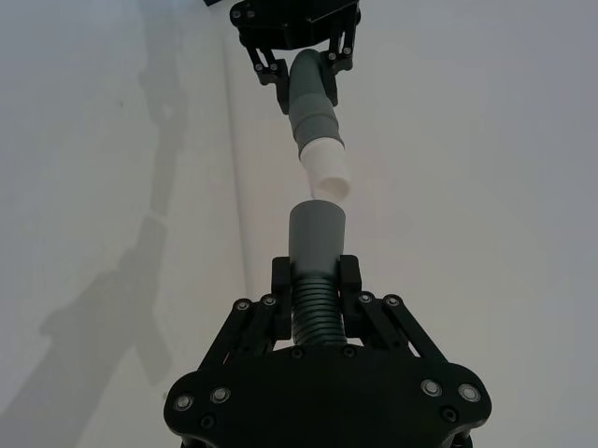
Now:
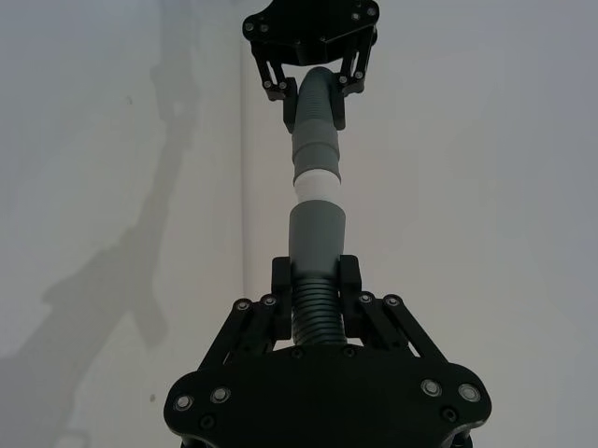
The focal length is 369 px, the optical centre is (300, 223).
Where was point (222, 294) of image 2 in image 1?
[227, 290]
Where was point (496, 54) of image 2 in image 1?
[469, 41]
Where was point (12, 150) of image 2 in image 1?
[14, 150]
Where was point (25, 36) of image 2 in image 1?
[18, 42]
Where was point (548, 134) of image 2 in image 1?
[526, 112]
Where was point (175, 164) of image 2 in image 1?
[170, 164]
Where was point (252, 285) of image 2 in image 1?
[255, 282]
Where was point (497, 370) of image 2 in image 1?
[504, 343]
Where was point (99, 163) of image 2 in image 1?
[98, 163]
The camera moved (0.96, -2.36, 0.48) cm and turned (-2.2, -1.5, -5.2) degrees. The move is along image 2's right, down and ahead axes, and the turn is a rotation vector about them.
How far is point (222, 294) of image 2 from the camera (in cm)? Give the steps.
Same point in image 1: (227, 290)
Lens distortion: small
Without the rotation = (227, 290) rotated by (2.2, 1.5, 5.2) degrees = (232, 269)
Disparity in y = 269 - 294 = -25 px
Pixels from centre = 269 - 223 = 46 px
Depth = (focal length * move down - pixels from centre * move ahead) / disparity = (369 * (-2.36) - 46 * 0.48) / (-25) = (-870.84 - 22.08) / (-25) = -892.92 / (-25) = 35.7 cm
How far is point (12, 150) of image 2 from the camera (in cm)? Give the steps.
Same point in image 1: (14, 150)
Lens distortion: small
Without the rotation = (14, 150) rotated by (2.2, 1.5, 5.2) degrees = (35, 112)
Disparity in y = 112 - 150 = -38 px
Pixels from centre = 112 - 223 = -111 px
Depth = (focal length * move down - pixels from centre * move ahead) / disparity = (369 * (-2.36) - (-111) * 0.48) / (-38) = (-870.84 - (-53.28)) / (-38) = -817.56 / (-38) = 21.5 cm
